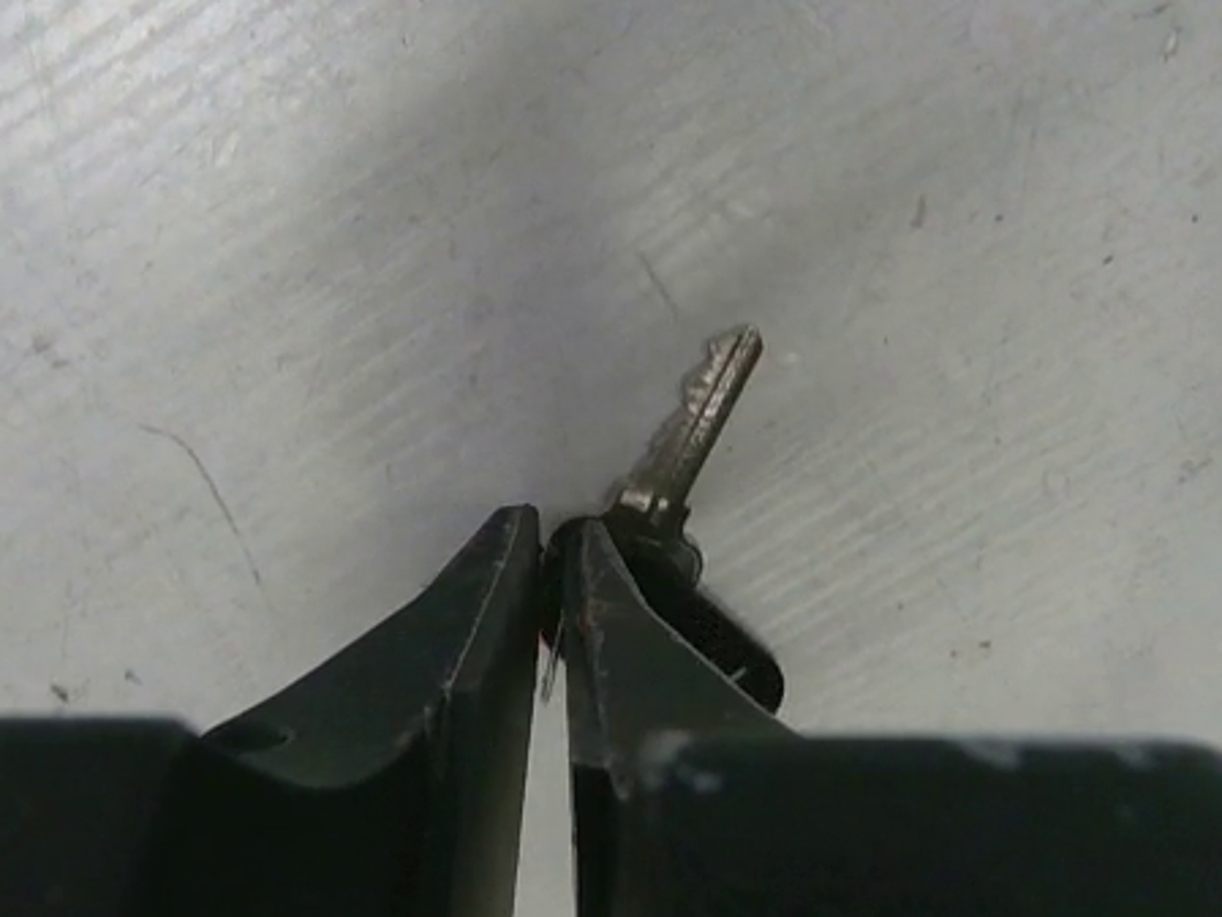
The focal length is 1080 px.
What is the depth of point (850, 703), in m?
0.178
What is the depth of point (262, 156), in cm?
13.0
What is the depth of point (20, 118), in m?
0.125
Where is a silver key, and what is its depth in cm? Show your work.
Pixel: (654, 491)
Edge pixels: (645, 519), (728, 332)
Apparent size = √((728 - 645)² + (519 - 332)²) = 205 px
Physical size ≈ 3.0 cm
Depth = focal length × physical size / apparent size = 1080 × 3.0 / 205 = 15.8 cm
